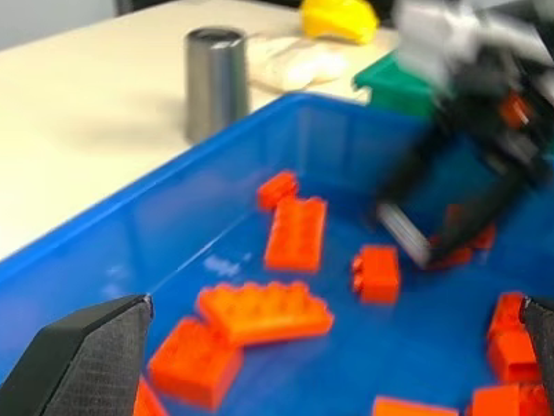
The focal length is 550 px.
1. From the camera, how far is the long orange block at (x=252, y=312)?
24.1 cm.
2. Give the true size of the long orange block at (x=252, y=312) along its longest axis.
5.8 cm.
